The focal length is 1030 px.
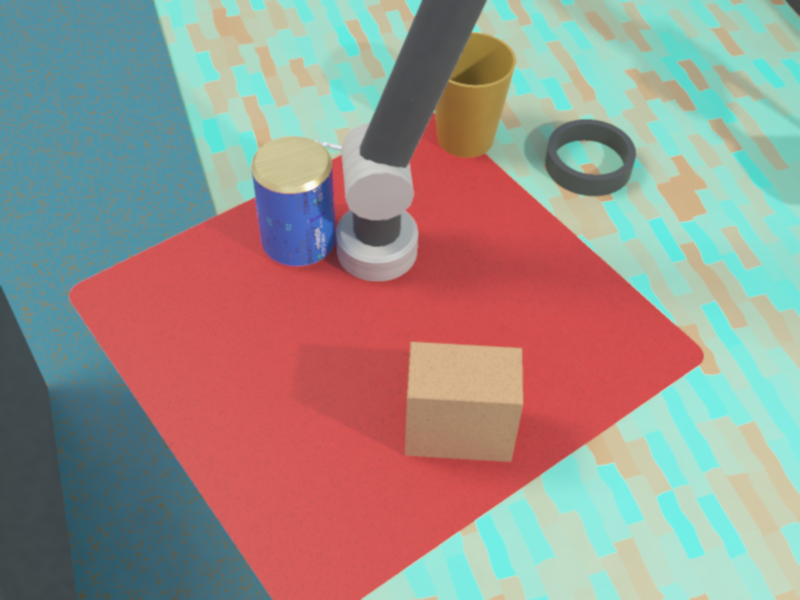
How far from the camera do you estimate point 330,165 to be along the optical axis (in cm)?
93.4

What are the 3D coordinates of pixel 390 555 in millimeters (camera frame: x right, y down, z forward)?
(-8, 203, 816)

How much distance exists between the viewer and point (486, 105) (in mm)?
1030

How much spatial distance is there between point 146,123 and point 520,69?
49.39 inches

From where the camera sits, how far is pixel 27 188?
210.3 cm

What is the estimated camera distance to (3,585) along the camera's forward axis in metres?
1.120

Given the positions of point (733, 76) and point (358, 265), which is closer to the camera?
point (358, 265)

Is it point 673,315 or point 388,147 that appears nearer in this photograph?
point 388,147

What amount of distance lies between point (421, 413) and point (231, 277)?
273mm

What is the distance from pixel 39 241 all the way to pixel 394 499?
1.393 metres

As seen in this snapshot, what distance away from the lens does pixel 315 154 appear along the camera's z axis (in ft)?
3.080

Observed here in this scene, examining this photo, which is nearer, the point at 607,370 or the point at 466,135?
the point at 607,370

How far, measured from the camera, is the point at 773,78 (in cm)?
118.7

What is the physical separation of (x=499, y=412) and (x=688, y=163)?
438mm

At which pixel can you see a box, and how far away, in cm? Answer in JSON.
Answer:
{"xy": [463, 401], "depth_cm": 79.9}

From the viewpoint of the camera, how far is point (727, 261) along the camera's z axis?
1.013 metres

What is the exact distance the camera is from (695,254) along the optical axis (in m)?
1.018

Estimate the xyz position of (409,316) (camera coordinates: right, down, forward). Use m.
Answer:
(0.009, 0.016, 0.964)
